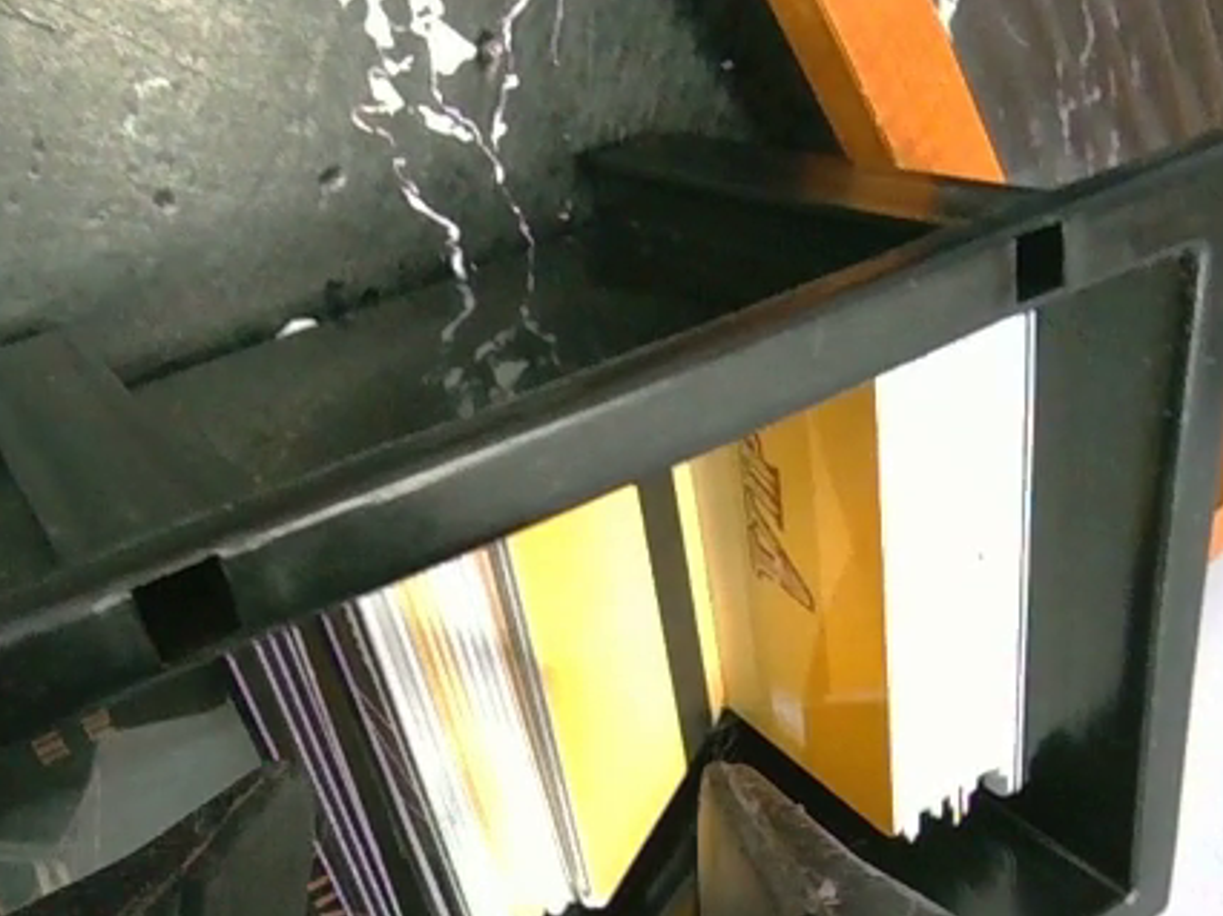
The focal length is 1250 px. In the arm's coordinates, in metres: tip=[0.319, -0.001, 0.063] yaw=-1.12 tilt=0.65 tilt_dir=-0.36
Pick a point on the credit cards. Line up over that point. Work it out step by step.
Credit cards: at (489, 730)
Spot straight below the gripper: (422, 713)
Gap right in the picture ≈ 0.011 m
Gap up in the picture ≈ -0.007 m
Picture right, in the arm's axes = (cos(yaw), sin(yaw)) = (cos(-1.12), sin(-1.12)) = (0.436, -0.900)
Picture up, in the arm's axes = (-sin(yaw), cos(yaw)) = (0.900, 0.436)
Move = gap right × picture right + gap up × picture up = 0.011 × (0.436, -0.900) + (-0.007) × (0.900, 0.436) = (-0.002, -0.013) m
New position = tip + move = (0.319, -0.001) + (-0.002, -0.013) = (0.317, -0.014) m
Distance to move = √((-0.002)² + (-0.013)²) = 0.013 m
Lined up before moving (within 0.02 m)? 0.013 < 0.02, so yes
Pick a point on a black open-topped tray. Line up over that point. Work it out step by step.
Black open-topped tray: at (661, 403)
Spot straight below the gripper: (422, 713)
Gap right in the picture ≈ 0.008 m
Gap up in the picture ≈ 0.051 m
Picture right, in the arm's axes = (cos(yaw), sin(yaw)) = (cos(-1.12), sin(-1.12)) = (0.436, -0.900)
Picture up, in the arm's axes = (-sin(yaw), cos(yaw)) = (0.900, 0.436)
Move = gap right × picture right + gap up × picture up = 0.008 × (0.436, -0.900) + 0.051 × (0.900, 0.436) = (0.049, 0.015) m
New position = tip + move = (0.319, -0.001) + (0.049, 0.015) = (0.368, 0.014) m
Distance to move = √(0.049² + 0.015²) = 0.051 m
Lined up before moving (within 0.02 m)? 0.051 ≥ 0.02, so no
